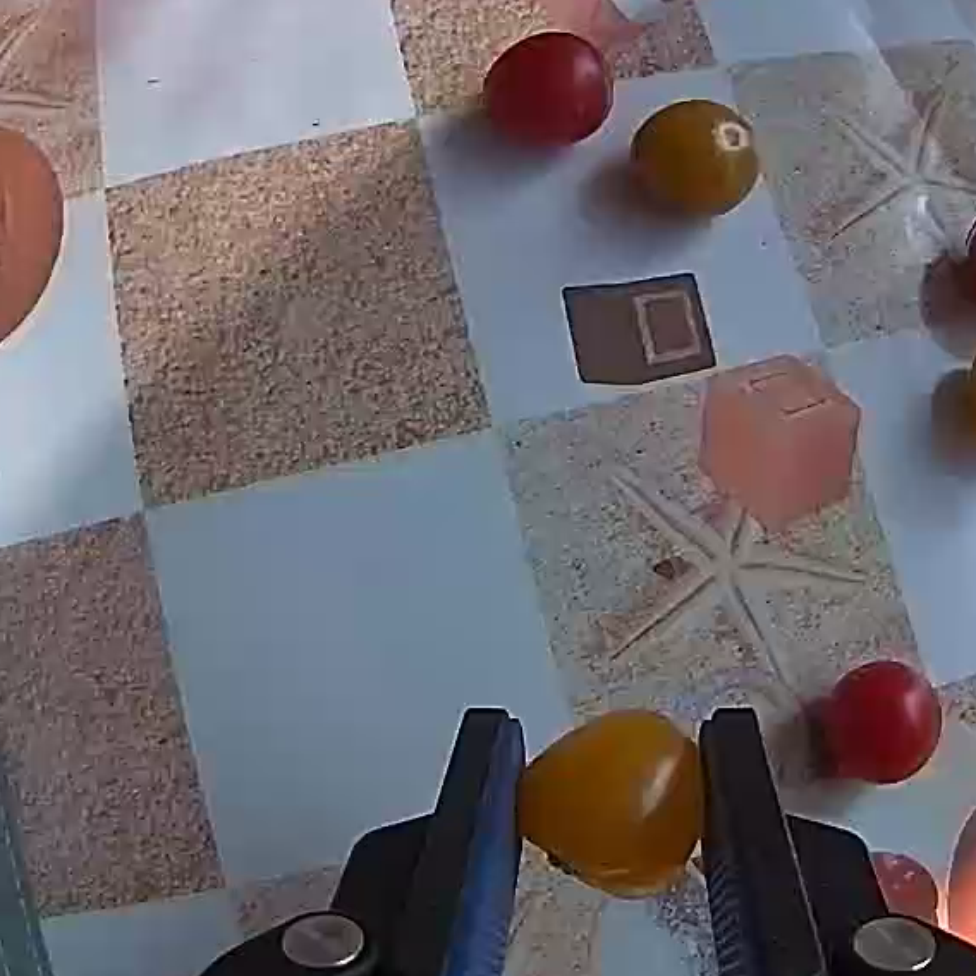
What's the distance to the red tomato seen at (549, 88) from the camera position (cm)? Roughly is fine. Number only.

19

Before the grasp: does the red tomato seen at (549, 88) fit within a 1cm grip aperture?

No.

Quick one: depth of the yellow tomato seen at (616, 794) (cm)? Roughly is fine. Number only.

11

